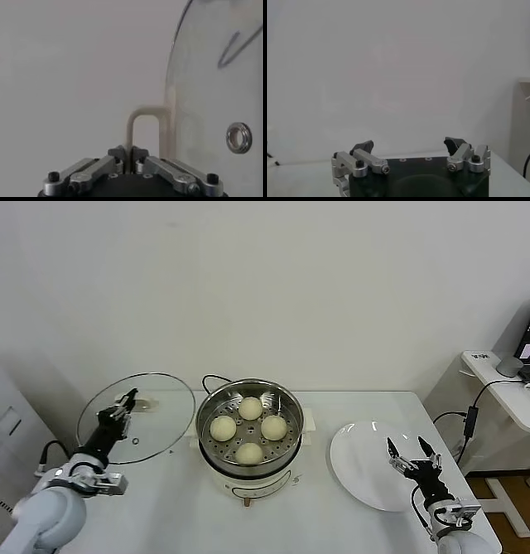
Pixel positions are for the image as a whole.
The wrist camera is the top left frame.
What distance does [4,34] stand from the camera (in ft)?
1.658

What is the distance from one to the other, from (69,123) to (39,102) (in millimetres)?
81

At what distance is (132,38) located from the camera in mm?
527

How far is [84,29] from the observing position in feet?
1.688

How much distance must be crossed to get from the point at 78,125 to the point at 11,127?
14.3 cm

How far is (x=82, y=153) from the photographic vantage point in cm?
50.5

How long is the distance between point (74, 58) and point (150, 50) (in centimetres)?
16.7

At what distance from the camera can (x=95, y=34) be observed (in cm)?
51.7

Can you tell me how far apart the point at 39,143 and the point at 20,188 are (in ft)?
0.335

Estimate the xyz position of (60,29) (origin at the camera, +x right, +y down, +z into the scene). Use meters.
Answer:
(-0.155, -0.150, 0.510)

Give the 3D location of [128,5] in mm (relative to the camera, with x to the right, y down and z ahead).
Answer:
(-7, -205, 527)

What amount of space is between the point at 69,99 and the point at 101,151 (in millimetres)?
128

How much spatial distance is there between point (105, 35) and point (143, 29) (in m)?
0.085

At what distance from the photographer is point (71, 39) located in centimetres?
51.2

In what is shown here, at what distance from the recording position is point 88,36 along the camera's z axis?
51.5 centimetres

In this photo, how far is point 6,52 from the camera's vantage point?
505mm

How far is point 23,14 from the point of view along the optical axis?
50.7 centimetres

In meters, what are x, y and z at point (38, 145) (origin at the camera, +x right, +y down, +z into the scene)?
(-0.198, 0.099, 0.498)
